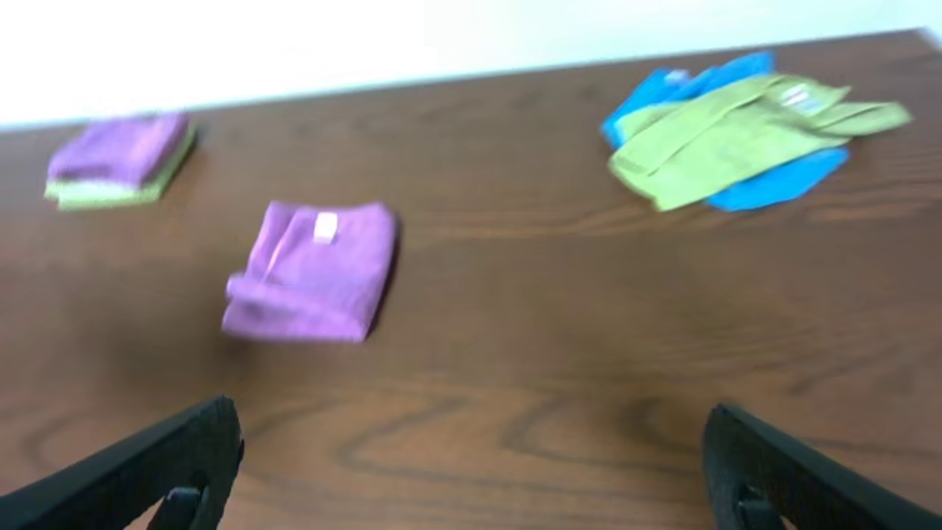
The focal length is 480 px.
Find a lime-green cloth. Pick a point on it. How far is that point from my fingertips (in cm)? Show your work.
Where the fingertips would meet: pixel (465, 438), depth ≈ 9.5 cm
Lime-green cloth: pixel (708, 140), depth ≈ 52.5 cm
Forward = object depth - fingertip depth = 52.5 - 9.5 = 43.0 cm
Right of the fingertips ≈ 26.8 cm
Down from the fingertips ≈ -17.0 cm
Straight-line distance = √(forward² + right² + down²) = √(43.0² + 26.8² + (-17.0)²) = 53.4 cm
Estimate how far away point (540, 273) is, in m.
0.474
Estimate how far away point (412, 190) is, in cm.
58.3
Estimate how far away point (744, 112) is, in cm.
54.3
